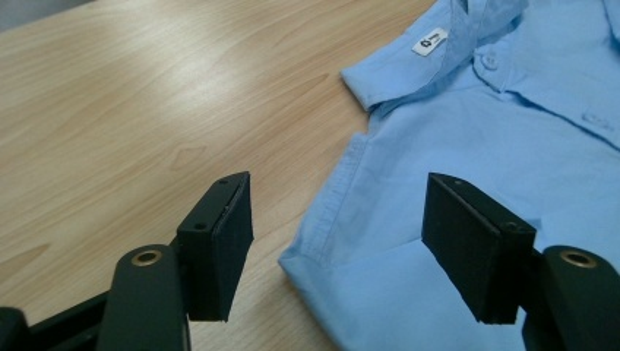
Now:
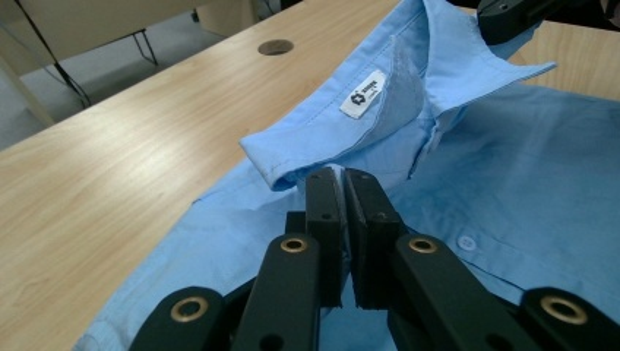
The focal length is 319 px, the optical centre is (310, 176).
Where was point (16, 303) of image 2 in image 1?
[179, 177]
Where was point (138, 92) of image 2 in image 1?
out of view
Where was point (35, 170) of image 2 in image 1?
[164, 26]
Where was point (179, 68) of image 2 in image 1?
out of view
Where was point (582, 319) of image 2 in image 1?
on the gripper
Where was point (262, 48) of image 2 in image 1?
out of view
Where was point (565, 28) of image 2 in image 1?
out of view
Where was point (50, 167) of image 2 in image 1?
[181, 25]
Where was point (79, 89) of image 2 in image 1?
out of view
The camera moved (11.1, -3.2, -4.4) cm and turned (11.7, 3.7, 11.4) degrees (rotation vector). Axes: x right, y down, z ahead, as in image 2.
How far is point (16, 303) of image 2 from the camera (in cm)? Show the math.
Match in image 1: (179, 177)
Lens distortion: small
Corrected for the turn = (179, 177) rotated by (-11.7, -3.7, -11.4) degrees = (159, 274)
Shift in x = 159 - 16 = 143 px
Pixels from centre = 159 - 310 = -151 px
Depth = (focal length × move right - pixels from centre × move ahead) / shift = (319 × 11.1 - (-151) × (-4.4)) / 143 = (3540.9 - 664.4) / 143 = 2876.5 / 143 = 20.1 cm
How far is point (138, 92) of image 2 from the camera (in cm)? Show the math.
Match in image 1: out of view, so can't triangulate
Depth by eye ≈ 37.1 cm
